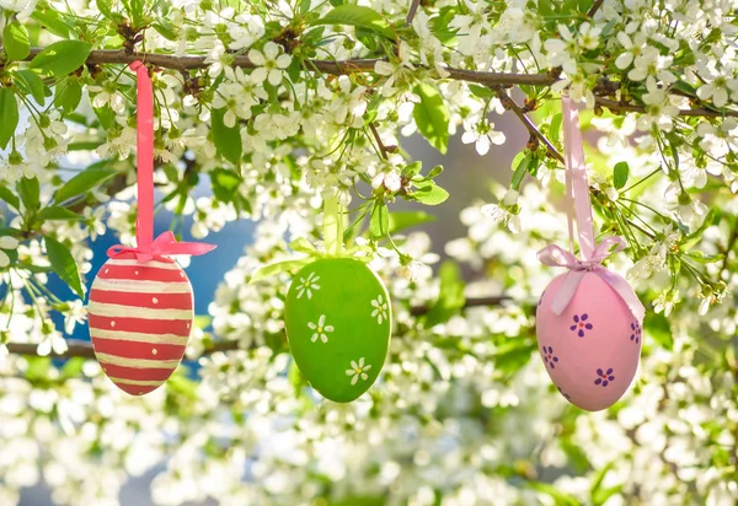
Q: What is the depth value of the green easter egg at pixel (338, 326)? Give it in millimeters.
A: 552 mm
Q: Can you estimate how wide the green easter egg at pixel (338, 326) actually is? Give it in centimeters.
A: 4.4 cm
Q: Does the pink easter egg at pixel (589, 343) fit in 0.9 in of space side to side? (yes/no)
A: no
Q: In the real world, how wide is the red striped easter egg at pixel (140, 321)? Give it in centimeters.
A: 4.2 cm
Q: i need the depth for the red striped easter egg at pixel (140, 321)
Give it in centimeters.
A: 53.9 cm
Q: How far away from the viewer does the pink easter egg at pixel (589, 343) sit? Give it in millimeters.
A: 536 mm
